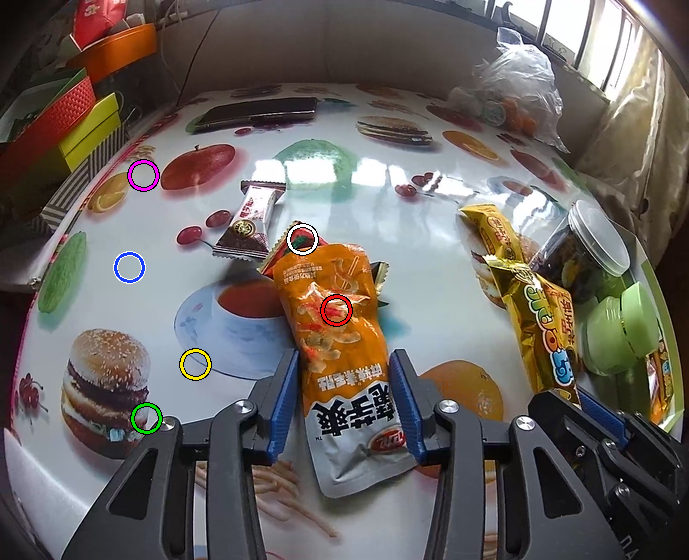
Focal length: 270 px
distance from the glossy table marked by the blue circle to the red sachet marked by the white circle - 13.6cm
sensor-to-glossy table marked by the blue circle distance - 15.0cm
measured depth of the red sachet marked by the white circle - 15.2cm
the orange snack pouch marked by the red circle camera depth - 12.3cm
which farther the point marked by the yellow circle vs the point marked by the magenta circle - The point marked by the magenta circle
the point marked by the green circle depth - 10.3cm
